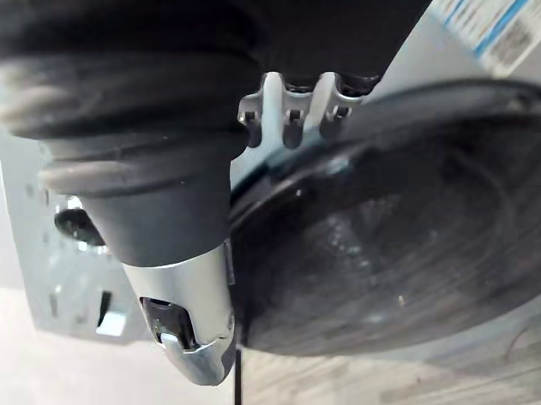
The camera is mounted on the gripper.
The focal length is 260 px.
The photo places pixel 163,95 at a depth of 44 millimetres.
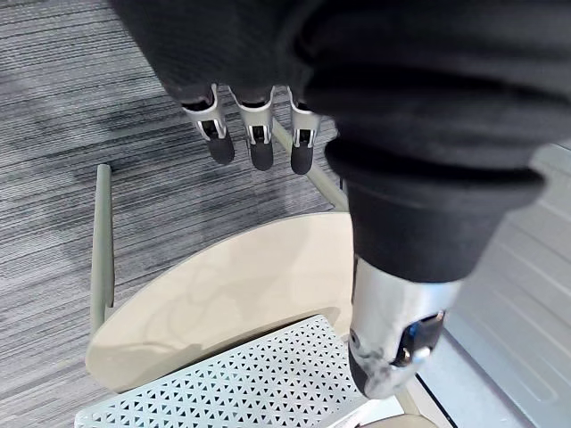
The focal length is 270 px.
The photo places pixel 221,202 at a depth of 695 millimetres.
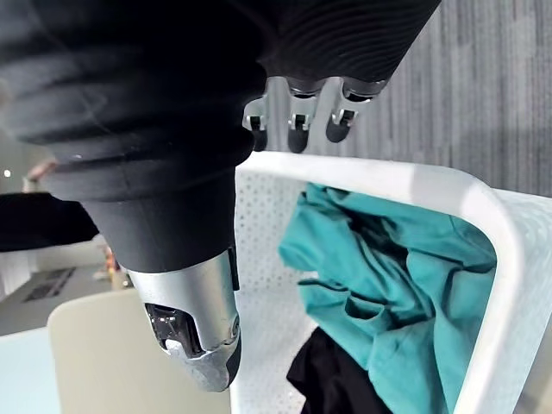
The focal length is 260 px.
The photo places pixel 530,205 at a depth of 110 millimetres.
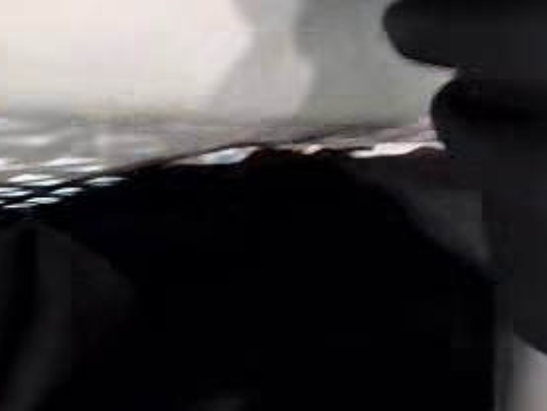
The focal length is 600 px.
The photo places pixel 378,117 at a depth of 89 millimetres.
